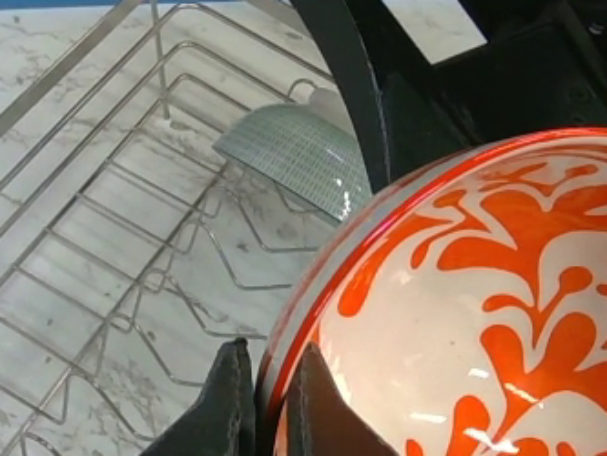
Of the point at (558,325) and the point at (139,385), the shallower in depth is the point at (558,325).
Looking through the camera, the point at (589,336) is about 172 millimeters away.
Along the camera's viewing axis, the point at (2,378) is 389 millimeters out.
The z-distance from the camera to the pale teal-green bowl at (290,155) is 352 millimeters.
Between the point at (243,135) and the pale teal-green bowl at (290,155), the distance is 31 millimeters.
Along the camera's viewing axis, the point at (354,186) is 358 millimeters out.
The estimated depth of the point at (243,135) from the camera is 367 millimeters.
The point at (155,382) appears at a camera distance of 407 millimeters.
